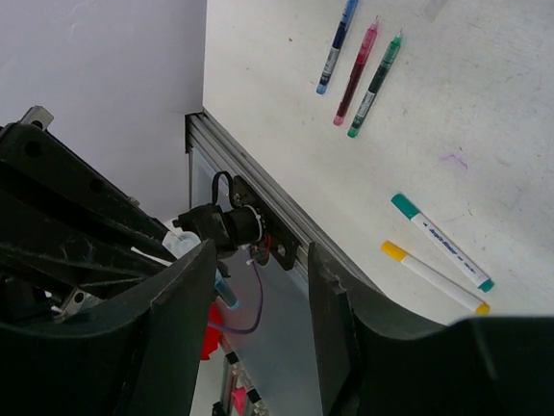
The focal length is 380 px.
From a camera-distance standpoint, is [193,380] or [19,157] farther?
[19,157]

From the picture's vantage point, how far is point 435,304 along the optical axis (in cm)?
39.0

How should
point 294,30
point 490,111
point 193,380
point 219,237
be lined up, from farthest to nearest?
1. point 219,237
2. point 294,30
3. point 490,111
4. point 193,380

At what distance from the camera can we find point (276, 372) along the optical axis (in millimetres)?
780

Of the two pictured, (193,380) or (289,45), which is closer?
(193,380)

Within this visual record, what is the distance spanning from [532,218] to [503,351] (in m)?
0.313

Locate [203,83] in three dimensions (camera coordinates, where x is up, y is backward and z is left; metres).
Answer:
(0.246, -0.741, 0.146)

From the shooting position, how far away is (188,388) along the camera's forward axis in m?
0.107

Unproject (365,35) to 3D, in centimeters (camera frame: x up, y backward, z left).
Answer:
(17.1, -37.0, -8.8)

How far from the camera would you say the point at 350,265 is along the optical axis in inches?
19.48

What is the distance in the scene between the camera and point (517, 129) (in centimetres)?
28.3

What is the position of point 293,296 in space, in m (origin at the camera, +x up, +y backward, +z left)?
(-0.149, -0.641, -0.028)

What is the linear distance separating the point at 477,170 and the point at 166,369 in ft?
1.021

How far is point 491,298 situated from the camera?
1.097 feet

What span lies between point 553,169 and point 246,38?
1.478ft

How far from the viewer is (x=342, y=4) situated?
15.58 inches

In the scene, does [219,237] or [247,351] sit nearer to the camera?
[219,237]

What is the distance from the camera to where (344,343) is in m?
0.073

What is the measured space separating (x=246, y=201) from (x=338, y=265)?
1.883 ft

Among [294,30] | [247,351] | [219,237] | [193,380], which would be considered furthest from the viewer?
[247,351]

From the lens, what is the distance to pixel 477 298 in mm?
345

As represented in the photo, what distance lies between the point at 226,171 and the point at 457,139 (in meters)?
0.456

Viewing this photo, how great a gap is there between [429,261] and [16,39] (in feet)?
2.214
